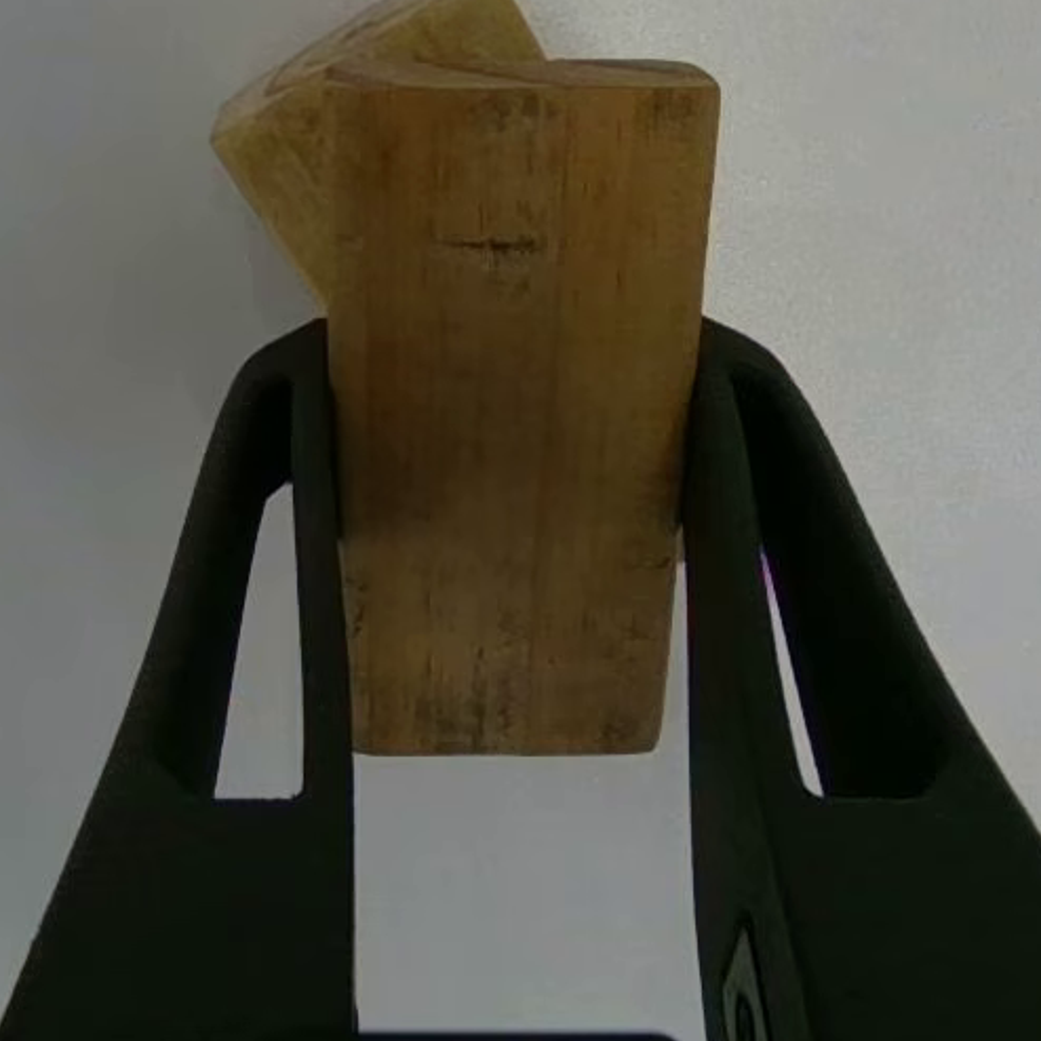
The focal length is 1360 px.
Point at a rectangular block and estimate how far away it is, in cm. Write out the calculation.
Location: (515, 422)
Edges: (335, 405), (685, 408)
Span in the image = √((685 − 335)² + (408 − 405)²) = 350 px
True span ≈ 3.1 cm
Depth = focal length × true span / span in the image = 1360 × 3.1 / 350 = 12.0 cm
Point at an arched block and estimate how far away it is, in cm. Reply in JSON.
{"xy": [363, 91], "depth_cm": 11.1}
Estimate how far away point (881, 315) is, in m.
0.184
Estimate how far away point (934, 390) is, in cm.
18.8
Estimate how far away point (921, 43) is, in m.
0.173
